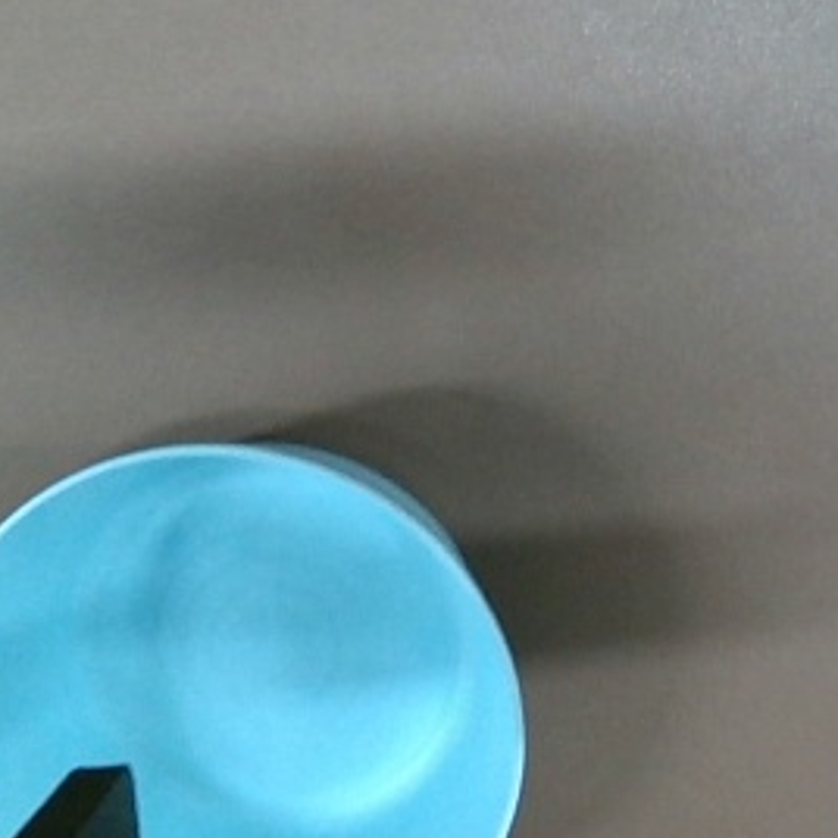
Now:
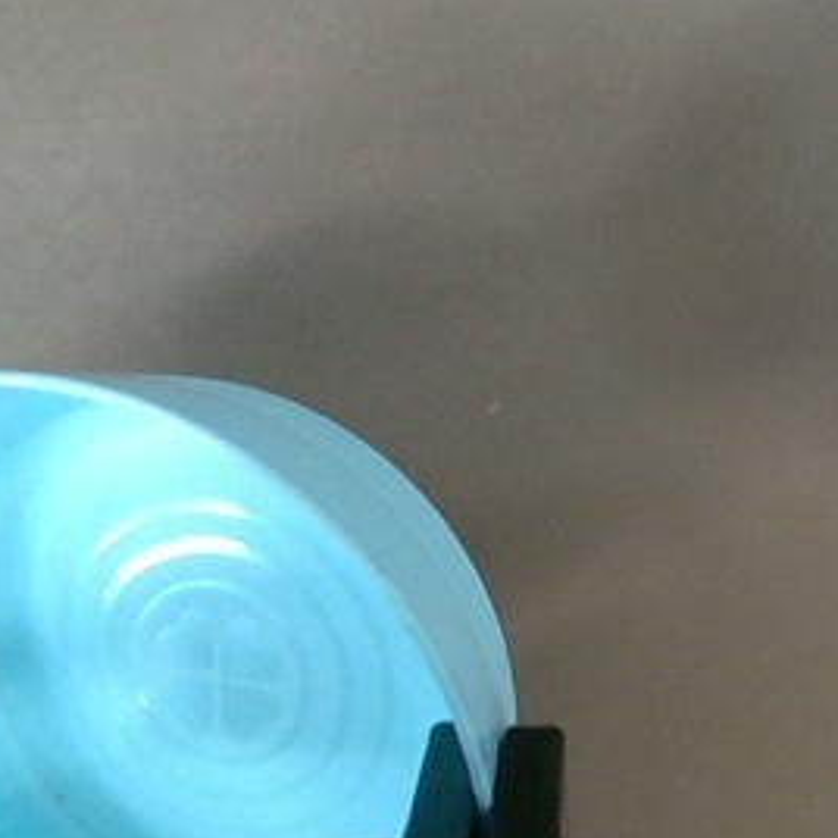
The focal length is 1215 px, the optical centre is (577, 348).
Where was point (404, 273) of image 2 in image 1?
out of view
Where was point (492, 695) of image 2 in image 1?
moved
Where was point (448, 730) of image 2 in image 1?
on the gripper
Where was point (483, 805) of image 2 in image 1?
on the gripper
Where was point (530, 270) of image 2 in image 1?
out of view
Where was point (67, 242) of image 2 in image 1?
out of view
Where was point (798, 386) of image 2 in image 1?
out of view
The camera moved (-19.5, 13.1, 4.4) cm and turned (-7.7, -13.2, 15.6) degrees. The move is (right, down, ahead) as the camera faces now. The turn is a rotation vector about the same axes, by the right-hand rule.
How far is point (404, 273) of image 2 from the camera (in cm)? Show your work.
Same point in image 1: out of view, so can't triangulate
Depth by eye: about 32.3 cm
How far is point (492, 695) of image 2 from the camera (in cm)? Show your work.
Same point in image 1: it moved, so can't triangulate
Depth by eye: about 16.0 cm
